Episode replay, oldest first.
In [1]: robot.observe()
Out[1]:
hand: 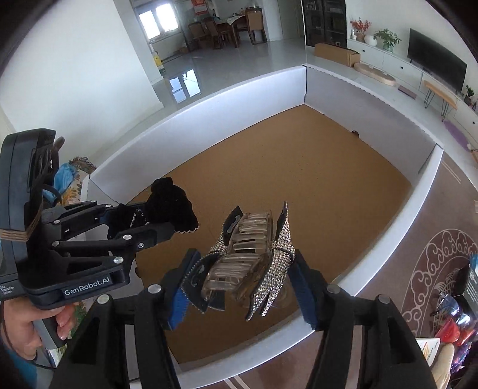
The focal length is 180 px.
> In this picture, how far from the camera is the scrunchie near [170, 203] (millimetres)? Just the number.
163
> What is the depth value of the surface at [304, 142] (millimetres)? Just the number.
286
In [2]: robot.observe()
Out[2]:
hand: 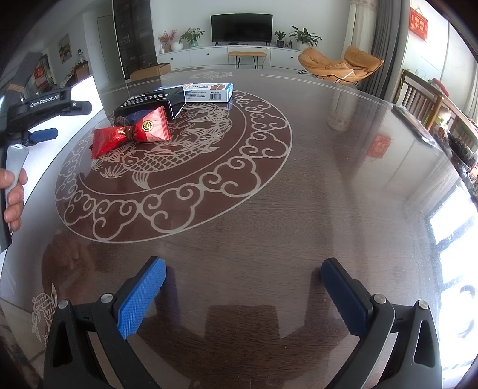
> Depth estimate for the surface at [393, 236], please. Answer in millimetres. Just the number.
124
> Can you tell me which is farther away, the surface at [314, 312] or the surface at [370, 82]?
surface at [370, 82]
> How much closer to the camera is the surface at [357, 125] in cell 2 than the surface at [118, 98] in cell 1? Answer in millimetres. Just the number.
1031
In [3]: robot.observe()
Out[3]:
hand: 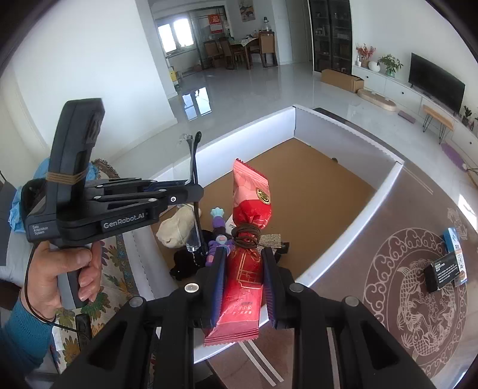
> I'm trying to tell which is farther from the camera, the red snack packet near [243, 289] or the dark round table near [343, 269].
dark round table
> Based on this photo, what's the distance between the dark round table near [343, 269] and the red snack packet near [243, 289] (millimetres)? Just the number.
238
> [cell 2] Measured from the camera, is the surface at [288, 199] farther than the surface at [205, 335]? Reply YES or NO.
YES
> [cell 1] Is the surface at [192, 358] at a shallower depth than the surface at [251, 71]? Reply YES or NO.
YES
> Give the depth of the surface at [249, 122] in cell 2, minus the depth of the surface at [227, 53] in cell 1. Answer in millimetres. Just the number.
-2451
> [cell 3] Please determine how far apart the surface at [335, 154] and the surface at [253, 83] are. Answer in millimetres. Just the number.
2815
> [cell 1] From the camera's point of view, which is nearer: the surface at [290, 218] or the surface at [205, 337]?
surface at [205, 337]
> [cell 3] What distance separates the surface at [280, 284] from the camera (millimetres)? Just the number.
85
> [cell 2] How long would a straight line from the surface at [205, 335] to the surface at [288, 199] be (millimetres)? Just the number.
118
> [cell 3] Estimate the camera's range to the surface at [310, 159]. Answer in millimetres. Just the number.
425
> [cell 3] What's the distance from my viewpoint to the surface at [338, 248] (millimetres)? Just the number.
185
